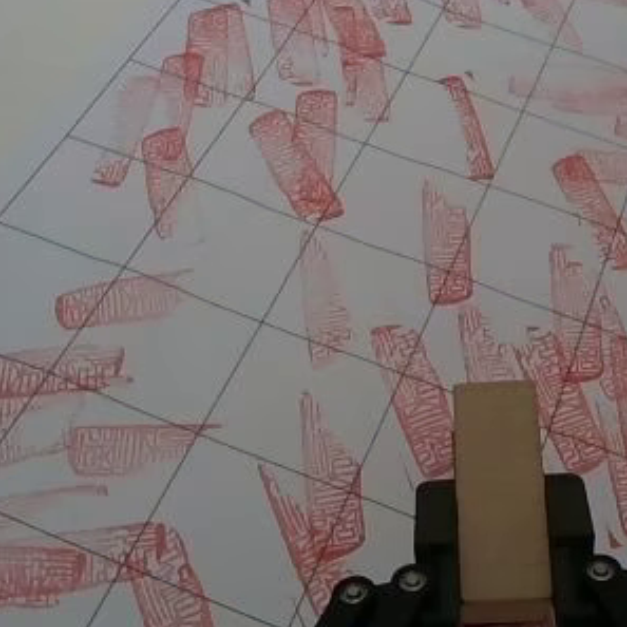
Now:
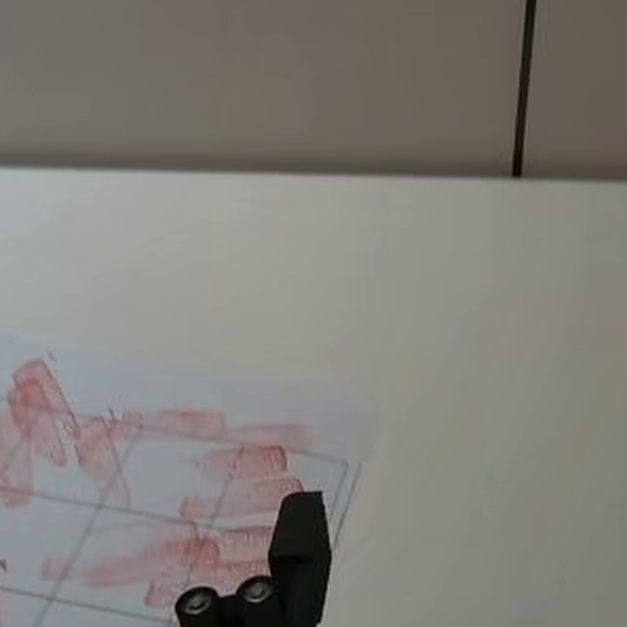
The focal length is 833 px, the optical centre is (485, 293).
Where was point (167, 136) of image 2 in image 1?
out of view
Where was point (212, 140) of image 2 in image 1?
out of view
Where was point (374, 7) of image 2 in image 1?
out of view
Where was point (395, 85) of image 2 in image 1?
out of view
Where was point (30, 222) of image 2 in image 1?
out of view
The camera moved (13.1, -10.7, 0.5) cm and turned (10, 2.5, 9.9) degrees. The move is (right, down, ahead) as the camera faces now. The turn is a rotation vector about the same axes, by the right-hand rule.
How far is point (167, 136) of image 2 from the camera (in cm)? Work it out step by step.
In image 1: out of view, so can't triangulate
Depth ~ 39.1 cm
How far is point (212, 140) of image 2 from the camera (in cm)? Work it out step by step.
In image 1: out of view, so can't triangulate
Depth ~ 39.3 cm
